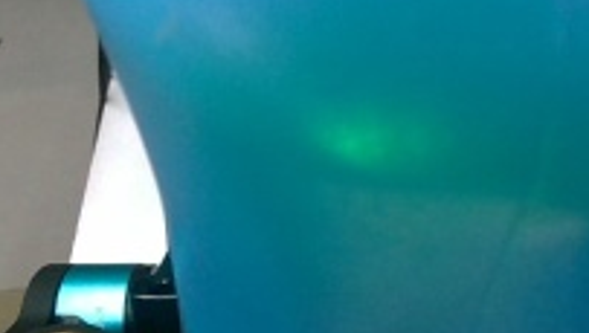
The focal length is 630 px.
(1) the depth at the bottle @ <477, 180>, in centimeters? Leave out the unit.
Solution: 4.1
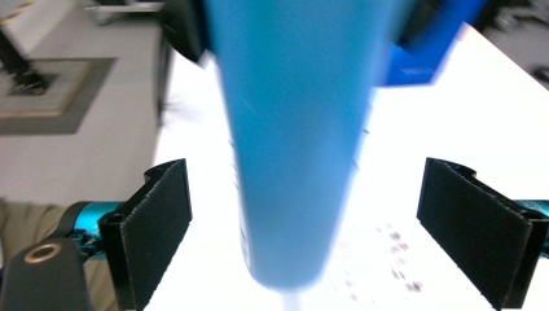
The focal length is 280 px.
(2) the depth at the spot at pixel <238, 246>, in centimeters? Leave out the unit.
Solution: 25.6
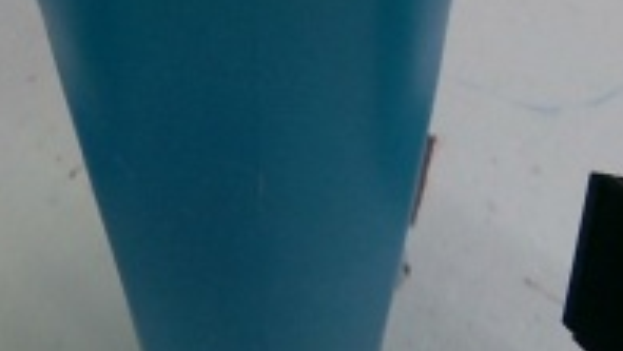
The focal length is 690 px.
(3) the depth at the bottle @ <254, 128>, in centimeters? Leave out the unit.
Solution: 6.4
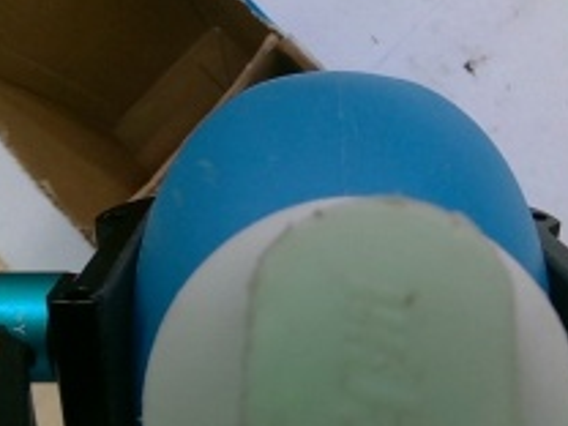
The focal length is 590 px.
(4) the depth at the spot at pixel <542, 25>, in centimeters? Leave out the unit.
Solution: 34.6
